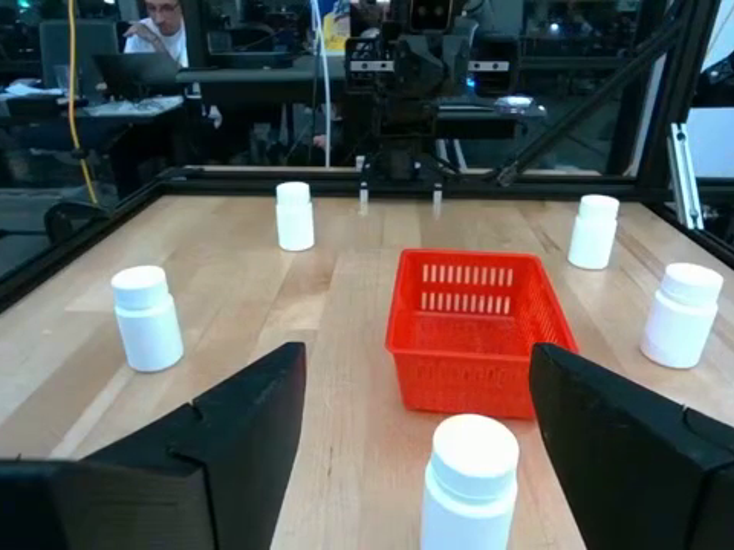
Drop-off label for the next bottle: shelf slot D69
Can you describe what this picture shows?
A robot gripper's two dark fingers reach over a wooden table holding five white bottles and an empty red plastic basket, with a dim work area behind it.

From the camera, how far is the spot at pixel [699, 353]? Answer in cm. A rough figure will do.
37 centimetres

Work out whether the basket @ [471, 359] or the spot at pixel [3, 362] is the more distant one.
The spot at pixel [3, 362]

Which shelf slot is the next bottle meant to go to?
The next bottle should go to shelf slot D69.

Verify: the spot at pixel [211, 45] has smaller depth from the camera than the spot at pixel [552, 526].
No

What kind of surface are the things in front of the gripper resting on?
A light wooden tabletop

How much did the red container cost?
Can't tell from the photo

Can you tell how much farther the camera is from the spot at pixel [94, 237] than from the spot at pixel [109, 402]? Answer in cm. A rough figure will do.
24 centimetres

